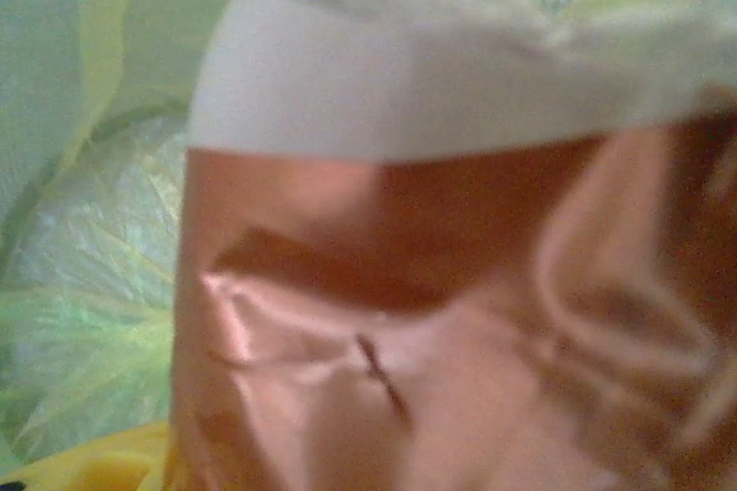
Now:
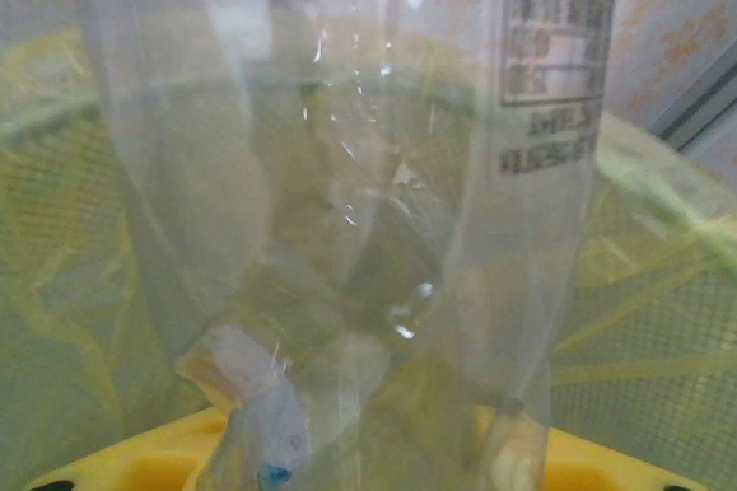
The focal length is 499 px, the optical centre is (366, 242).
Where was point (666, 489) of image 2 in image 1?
on the gripper
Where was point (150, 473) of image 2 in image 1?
on the gripper
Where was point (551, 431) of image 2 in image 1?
on the gripper
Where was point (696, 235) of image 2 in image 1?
out of view
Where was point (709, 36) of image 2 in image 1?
out of view
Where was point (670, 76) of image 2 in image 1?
out of view
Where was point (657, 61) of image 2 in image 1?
out of view
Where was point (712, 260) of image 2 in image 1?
out of view
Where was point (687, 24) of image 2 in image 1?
out of view
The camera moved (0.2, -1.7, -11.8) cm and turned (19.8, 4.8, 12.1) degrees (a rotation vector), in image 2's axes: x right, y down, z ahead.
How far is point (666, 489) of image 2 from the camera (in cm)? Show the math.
Match in image 1: it moves with the camera, so can't triangulate
Estimated depth ~ 6.3 cm
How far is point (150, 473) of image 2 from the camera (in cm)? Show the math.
Match in image 1: it moves with the camera, so can't triangulate
Estimated depth ~ 7.0 cm
